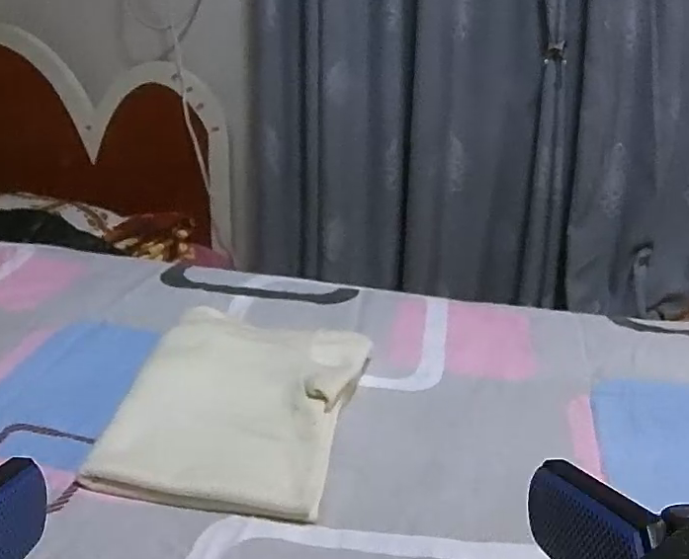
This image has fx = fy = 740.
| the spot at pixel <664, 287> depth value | 1.48 m |
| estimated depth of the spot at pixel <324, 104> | 1.58 m |
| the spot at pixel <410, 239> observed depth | 1.66 m |
